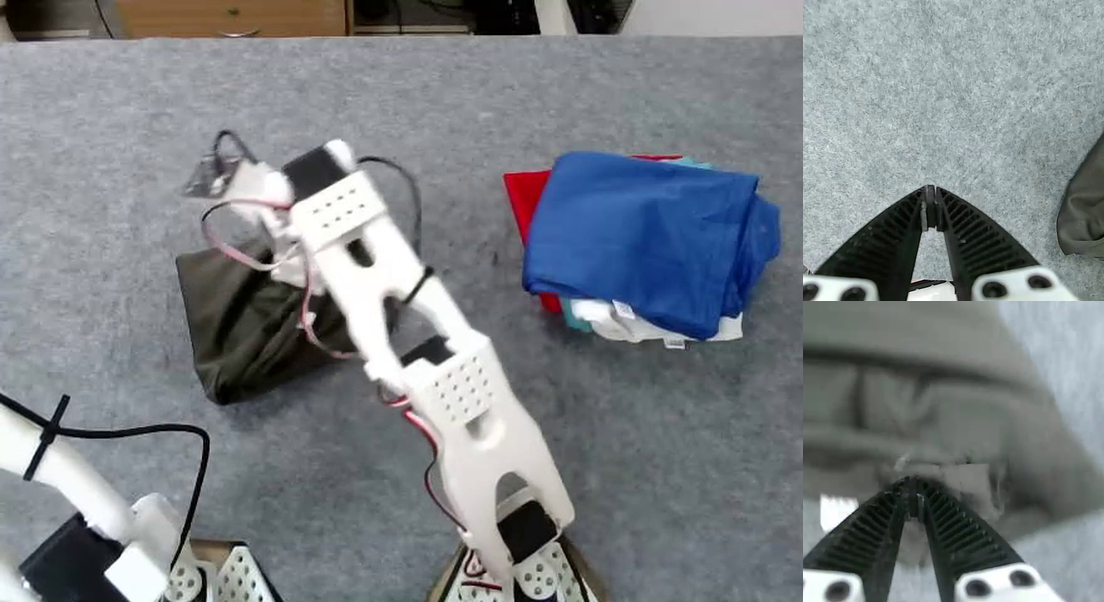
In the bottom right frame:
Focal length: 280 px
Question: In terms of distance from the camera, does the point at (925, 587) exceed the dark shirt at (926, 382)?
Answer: Yes

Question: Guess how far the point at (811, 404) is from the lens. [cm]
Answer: 13.8 centimetres

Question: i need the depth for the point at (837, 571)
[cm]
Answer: 7.9 centimetres

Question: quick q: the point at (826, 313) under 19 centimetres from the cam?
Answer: Yes

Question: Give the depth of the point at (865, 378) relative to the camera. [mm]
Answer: 137 millimetres

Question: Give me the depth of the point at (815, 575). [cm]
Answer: 7.2 centimetres

